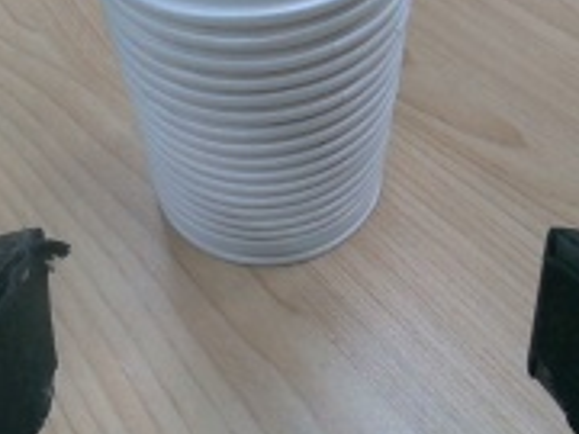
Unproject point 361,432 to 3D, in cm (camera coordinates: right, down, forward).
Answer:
(1.9, 5.6, 18.3)

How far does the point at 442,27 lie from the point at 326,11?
0.141 metres

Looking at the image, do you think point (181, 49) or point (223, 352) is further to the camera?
point (223, 352)

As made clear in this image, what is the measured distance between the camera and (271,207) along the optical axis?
185 mm

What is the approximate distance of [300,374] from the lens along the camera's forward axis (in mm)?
191

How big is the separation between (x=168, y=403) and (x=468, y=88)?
14.6 centimetres

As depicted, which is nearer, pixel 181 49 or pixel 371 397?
pixel 181 49

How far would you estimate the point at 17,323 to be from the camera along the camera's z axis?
0.267 feet

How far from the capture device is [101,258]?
21.2 centimetres

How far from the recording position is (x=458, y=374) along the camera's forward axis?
0.627 feet

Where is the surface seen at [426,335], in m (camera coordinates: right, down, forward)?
(0.038, 0.033, 0.197)

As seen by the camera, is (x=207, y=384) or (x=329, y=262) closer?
(x=207, y=384)

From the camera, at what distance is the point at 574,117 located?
239 mm

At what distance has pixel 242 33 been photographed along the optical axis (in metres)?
0.135

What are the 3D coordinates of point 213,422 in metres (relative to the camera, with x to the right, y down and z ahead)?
(-0.020, 0.055, 0.184)

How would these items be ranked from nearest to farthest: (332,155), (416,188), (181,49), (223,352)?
(181,49) < (332,155) < (223,352) < (416,188)

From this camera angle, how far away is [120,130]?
24.0 centimetres

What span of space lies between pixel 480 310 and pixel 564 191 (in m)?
0.051

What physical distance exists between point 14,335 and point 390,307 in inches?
5.39

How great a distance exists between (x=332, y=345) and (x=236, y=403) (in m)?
0.031

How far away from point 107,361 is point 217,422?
0.119 ft

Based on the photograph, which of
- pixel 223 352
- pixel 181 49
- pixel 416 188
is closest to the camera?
pixel 181 49

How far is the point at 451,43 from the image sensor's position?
259mm
